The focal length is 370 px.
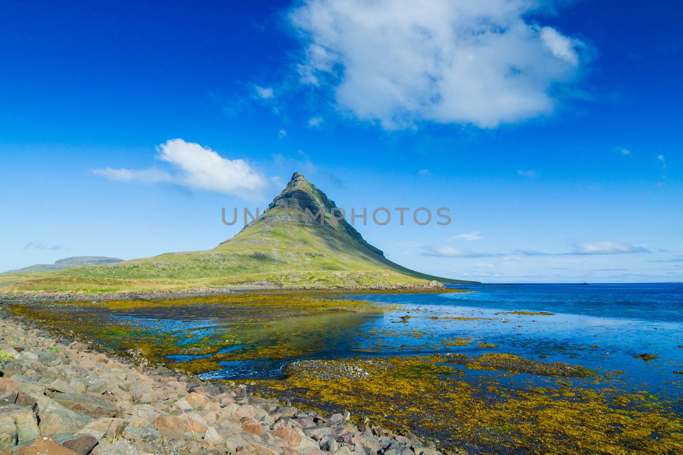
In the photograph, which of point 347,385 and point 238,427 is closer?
point 238,427

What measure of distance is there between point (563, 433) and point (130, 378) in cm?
1770

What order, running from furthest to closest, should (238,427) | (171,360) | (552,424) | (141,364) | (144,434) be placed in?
(171,360), (141,364), (552,424), (238,427), (144,434)

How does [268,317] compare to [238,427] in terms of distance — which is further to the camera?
[268,317]

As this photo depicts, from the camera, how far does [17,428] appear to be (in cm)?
641

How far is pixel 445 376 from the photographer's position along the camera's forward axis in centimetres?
2387

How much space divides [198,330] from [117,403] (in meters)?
34.8

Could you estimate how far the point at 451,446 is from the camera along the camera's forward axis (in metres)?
13.9

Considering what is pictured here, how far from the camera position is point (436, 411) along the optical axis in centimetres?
1754

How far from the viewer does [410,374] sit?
24.1m

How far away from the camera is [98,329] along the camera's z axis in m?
40.9

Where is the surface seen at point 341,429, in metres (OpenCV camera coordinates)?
(-0.01, 6.93, 12.99)

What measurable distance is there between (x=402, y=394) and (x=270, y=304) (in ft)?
201

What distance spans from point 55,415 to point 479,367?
25212 mm

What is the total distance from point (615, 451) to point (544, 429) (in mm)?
2328

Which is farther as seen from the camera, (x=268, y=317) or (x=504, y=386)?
(x=268, y=317)

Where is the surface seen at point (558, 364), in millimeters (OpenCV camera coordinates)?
(15414, 9791, 27205)

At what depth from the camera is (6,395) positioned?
24.5 feet

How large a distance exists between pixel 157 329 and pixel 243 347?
54.3 ft

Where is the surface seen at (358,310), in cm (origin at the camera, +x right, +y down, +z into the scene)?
(299, 1558, 6989)

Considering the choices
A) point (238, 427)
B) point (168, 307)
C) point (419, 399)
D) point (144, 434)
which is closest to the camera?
point (144, 434)

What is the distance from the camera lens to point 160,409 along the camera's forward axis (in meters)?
10.3

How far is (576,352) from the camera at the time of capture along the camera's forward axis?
32.7m
